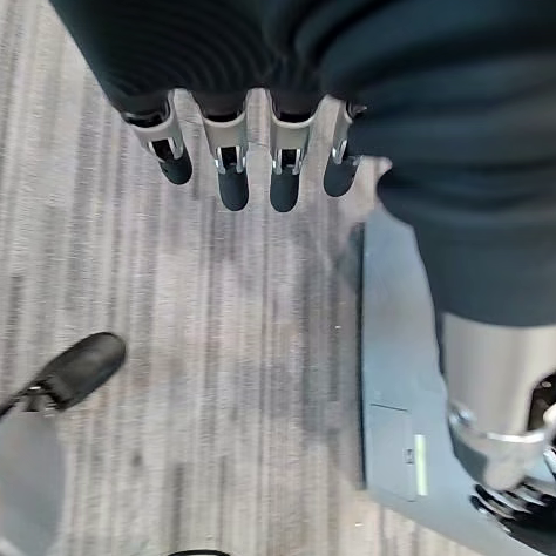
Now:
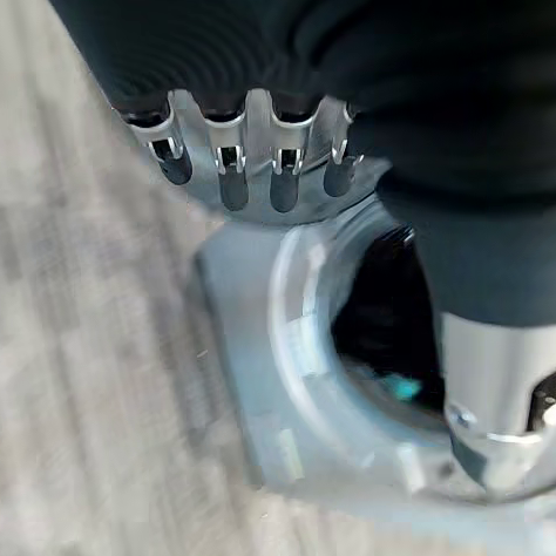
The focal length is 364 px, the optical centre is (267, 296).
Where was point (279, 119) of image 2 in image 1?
on the gripper
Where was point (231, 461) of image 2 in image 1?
[338, 448]
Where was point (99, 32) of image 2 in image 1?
on the gripper
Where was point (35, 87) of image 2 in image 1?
hidden
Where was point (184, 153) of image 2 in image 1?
on the gripper
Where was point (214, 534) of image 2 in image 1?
[304, 516]
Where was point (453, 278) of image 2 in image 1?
on the gripper
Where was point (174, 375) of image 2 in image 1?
[305, 338]
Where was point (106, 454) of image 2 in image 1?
[229, 390]
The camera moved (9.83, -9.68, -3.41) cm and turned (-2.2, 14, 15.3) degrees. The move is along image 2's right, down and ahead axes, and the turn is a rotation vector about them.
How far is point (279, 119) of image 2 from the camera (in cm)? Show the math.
Same point in image 1: it moves with the camera, so can't triangulate
Depth ≈ 12.5 cm
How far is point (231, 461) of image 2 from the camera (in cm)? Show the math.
Same point in image 1: (338, 448)
Lens distortion: small
Without the rotation = (338, 448) rotated by (2.2, -14, -15.3) degrees = (283, 416)
Shift in x = 283 - 231 = 52 px
Pixels from centre = 283 - 267 = 16 px
Depth = (focal length · move right - pixels from centre · move ahead) / shift = (364 · 9.83 - 16 · (-3.41)) / 52 = (3578.12 - (-54.56)) / 52 = 3632.68 / 52 = 69.9 cm
